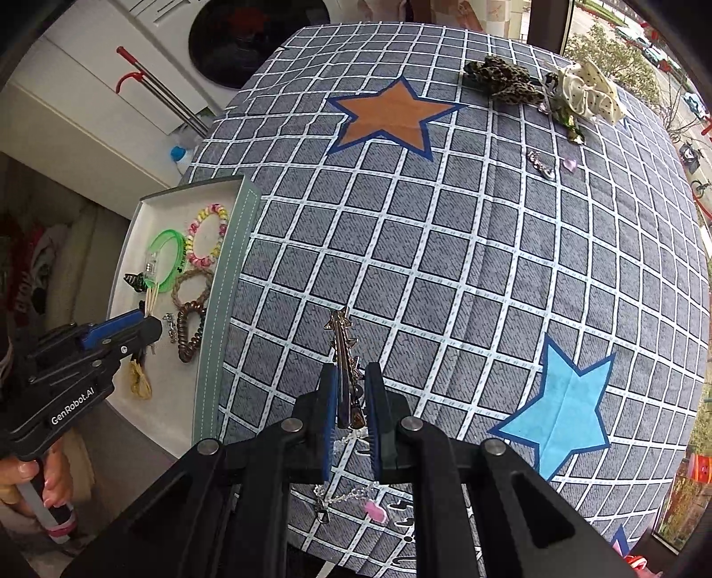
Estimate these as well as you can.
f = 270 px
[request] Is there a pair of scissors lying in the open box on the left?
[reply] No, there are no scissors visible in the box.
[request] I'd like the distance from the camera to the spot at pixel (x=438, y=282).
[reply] 20.7 centimeters.
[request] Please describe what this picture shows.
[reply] A black gripper holds a metallic hair accessory above a checked cloth decorated with stars, while a second gripper is held over a box of bracelets and other small accessories.
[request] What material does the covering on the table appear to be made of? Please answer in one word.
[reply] Fabric
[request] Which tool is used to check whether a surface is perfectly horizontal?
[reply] A spirit level
